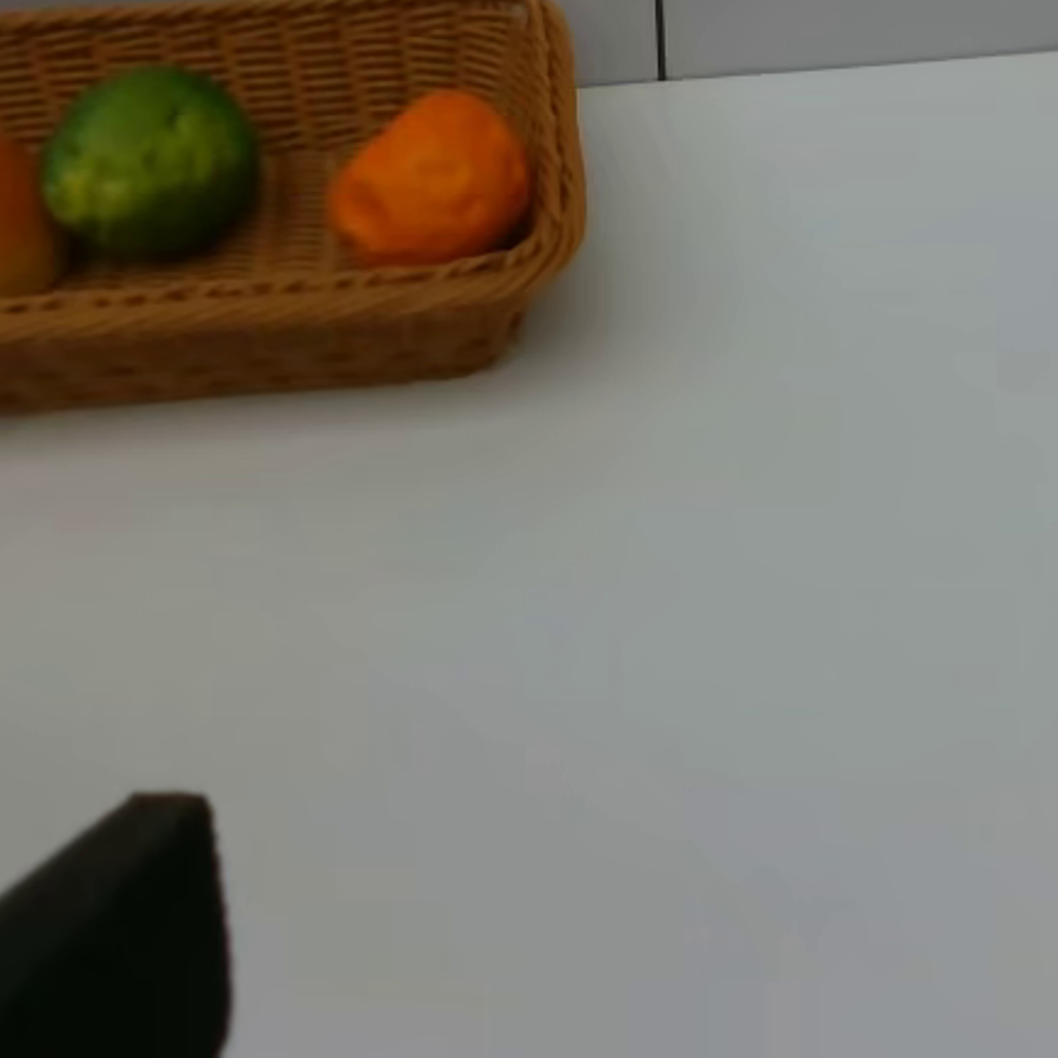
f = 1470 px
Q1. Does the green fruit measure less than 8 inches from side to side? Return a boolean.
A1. True

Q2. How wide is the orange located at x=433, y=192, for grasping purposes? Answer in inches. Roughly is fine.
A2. 3

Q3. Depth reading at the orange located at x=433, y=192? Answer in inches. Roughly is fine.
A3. 20

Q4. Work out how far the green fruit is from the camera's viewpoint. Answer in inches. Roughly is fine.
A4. 22

